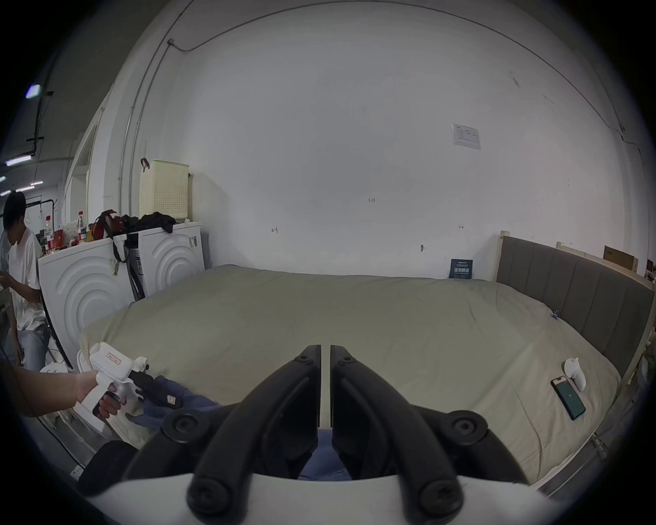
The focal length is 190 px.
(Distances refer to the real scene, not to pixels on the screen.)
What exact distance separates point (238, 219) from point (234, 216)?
4.7 centimetres

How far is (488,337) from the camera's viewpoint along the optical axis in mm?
466

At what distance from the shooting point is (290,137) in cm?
111.2

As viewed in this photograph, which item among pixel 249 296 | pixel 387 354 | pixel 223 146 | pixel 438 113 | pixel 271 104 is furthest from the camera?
pixel 223 146

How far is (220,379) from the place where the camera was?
1.177ft

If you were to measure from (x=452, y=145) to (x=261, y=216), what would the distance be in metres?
1.39

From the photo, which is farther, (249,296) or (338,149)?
(338,149)

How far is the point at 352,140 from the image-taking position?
1.06 metres

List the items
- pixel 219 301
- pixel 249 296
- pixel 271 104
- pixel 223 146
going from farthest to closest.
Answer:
pixel 223 146
pixel 271 104
pixel 249 296
pixel 219 301

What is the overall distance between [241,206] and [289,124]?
2.204ft

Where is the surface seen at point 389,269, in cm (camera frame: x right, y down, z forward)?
(39.3, 4.1, 120.1)

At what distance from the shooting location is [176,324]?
0.54 m

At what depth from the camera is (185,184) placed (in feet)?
3.94

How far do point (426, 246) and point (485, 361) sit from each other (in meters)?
0.86

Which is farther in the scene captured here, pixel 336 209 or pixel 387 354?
pixel 336 209

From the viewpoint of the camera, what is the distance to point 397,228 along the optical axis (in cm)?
113.9

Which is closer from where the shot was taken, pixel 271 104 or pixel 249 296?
pixel 249 296

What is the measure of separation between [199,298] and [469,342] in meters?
1.07

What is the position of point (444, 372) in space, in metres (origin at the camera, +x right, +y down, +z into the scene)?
(0.292, 0.274, 0.381)

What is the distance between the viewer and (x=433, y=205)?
106.7cm

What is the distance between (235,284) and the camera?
95.6 cm

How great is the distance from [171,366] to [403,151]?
1468 millimetres

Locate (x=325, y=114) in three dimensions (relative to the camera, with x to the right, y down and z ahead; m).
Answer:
(-0.016, -0.976, 1.037)
